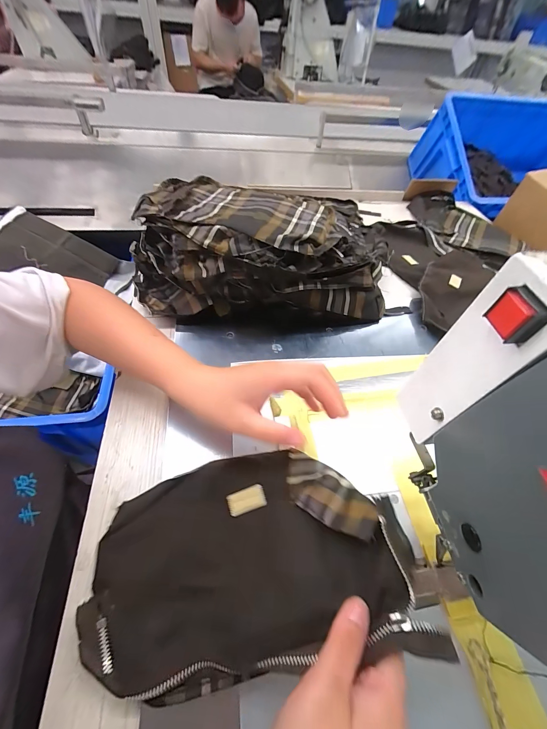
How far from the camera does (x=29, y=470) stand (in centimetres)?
22.8

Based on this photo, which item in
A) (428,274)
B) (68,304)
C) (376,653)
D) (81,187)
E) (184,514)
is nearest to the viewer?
(376,653)

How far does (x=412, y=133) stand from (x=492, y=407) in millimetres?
1295

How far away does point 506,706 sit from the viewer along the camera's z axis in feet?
0.701

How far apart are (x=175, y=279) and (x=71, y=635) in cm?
36.8

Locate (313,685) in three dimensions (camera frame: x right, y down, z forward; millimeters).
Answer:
(22, 175, 156)

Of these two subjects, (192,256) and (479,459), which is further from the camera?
(192,256)

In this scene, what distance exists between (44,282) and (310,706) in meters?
0.401

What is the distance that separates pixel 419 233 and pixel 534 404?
62.3 centimetres

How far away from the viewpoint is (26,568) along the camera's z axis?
20.0 cm

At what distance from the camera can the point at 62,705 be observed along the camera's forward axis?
206 millimetres

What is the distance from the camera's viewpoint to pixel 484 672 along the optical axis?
0.220 metres

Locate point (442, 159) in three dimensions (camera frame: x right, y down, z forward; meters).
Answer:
(0.502, -0.609, 0.846)

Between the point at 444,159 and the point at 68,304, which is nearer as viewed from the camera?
the point at 68,304

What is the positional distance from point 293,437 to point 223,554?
12.1 centimetres

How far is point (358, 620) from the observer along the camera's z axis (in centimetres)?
18.5

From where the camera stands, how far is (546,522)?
11.7 centimetres

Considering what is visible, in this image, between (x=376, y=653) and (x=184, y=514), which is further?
(x=184, y=514)

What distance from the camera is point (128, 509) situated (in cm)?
26.6

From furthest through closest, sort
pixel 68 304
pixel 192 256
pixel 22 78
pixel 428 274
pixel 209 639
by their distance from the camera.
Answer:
1. pixel 22 78
2. pixel 428 274
3. pixel 192 256
4. pixel 68 304
5. pixel 209 639

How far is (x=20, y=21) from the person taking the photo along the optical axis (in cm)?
130.9

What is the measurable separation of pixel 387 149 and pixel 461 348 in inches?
47.98

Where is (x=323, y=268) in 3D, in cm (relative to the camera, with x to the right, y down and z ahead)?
(6.7, -12.8, 38.4)
